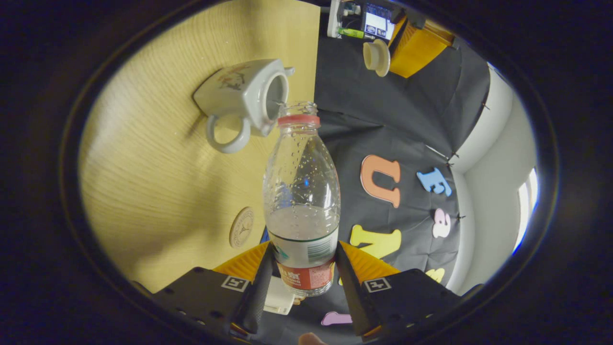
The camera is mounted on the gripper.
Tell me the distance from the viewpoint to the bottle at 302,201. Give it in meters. 0.10 m.
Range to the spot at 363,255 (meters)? 0.11 m.
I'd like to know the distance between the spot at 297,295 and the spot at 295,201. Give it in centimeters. 12 cm.
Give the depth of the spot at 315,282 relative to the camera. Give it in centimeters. 12 cm.
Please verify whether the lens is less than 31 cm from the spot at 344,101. No.
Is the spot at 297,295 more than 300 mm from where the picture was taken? No.
